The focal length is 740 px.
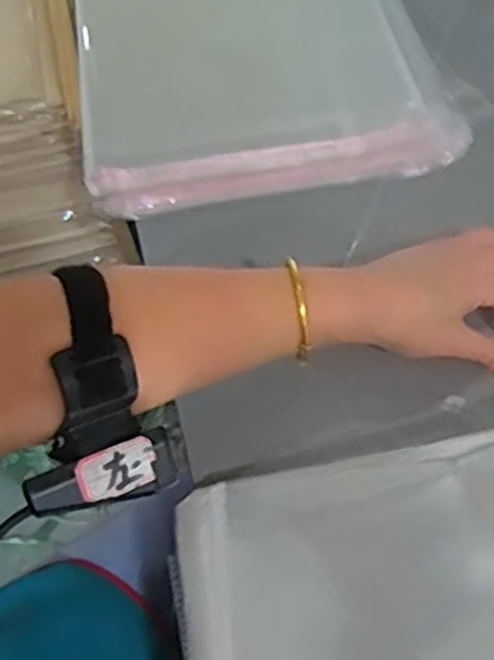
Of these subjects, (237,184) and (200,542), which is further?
(237,184)

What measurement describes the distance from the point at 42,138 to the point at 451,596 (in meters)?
0.514

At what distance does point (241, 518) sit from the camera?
1.438 ft

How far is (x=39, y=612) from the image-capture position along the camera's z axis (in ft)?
1.851

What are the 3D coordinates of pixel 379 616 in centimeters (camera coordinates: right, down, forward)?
(7.3, 15.3, 40.6)

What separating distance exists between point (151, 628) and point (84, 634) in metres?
0.047

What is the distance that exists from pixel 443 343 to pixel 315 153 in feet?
0.672

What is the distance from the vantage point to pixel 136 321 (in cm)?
37.6

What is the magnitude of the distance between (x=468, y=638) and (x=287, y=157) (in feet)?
1.187

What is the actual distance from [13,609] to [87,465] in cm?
24.4

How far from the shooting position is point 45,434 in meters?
0.367

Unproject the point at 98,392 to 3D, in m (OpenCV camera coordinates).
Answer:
(-0.068, 0.028, 0.361)

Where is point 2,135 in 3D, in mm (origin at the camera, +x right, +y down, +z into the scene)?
(-211, -173, 666)

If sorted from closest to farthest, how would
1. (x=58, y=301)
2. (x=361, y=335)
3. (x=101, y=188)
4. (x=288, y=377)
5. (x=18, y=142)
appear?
1. (x=58, y=301)
2. (x=361, y=335)
3. (x=288, y=377)
4. (x=101, y=188)
5. (x=18, y=142)

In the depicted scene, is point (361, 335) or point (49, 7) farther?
point (49, 7)

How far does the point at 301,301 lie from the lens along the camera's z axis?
16.58 inches

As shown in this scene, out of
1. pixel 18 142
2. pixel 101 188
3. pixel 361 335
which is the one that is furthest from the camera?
pixel 18 142

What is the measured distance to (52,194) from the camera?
75.0 centimetres

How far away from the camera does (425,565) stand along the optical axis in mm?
405

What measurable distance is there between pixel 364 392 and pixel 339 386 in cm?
1.7

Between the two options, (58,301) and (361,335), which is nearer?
(58,301)

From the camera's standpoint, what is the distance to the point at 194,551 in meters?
0.441

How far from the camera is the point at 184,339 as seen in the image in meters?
0.383
